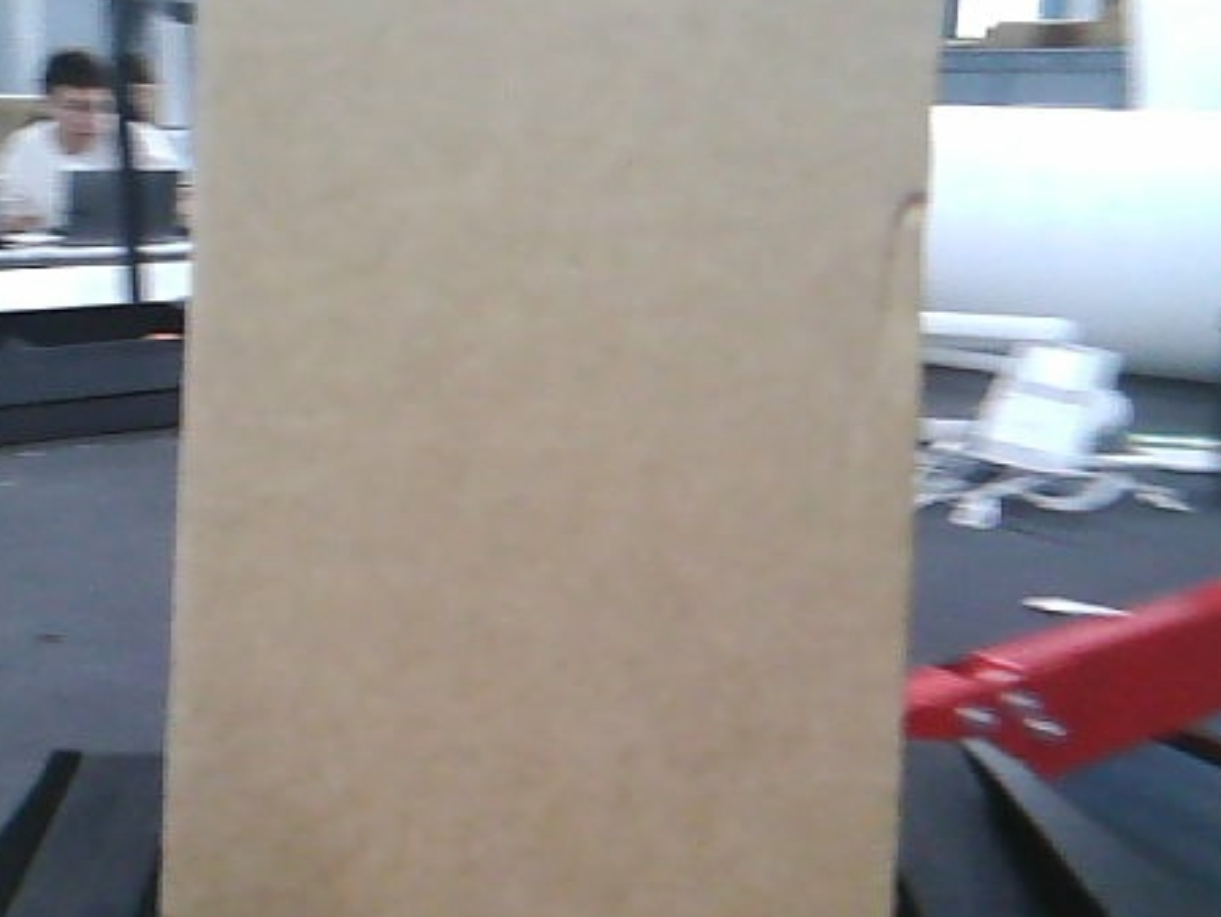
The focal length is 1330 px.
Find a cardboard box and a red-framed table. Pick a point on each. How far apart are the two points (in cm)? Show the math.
Cardboard box: at (544, 486), depth ~ 9.3 cm
Red-framed table: at (1154, 660), depth ~ 81.7 cm
Gap in the image plane ~ 40.7 cm
Depth gap = 81.7 - 9.3 = 72.4 cm
Distance = sqrt(gap in the image plane**2 + depth gap**2) = sqrt(40.7**2 + 72.4**2) = 83.1 cm
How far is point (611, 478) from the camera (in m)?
0.093
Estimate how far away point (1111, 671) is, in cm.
83.1
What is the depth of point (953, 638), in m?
0.899
